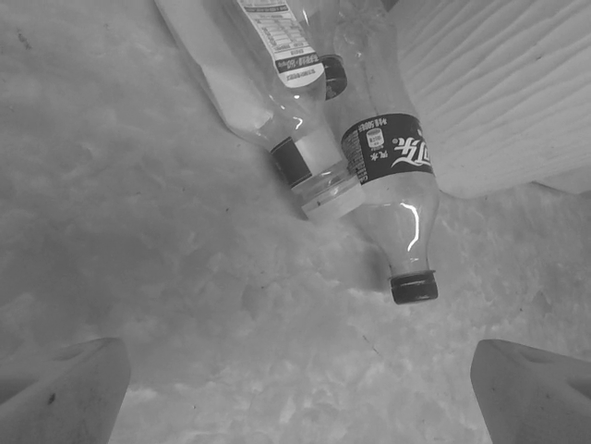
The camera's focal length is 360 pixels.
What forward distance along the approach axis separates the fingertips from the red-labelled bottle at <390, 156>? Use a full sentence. To be level with the red-labelled bottle at <390, 156>, the gripper must still advance 166 mm.
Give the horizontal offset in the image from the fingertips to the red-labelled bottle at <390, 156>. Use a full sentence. The off-center distance of the red-labelled bottle at <390, 156> from the gripper centerline is 59 mm to the right.
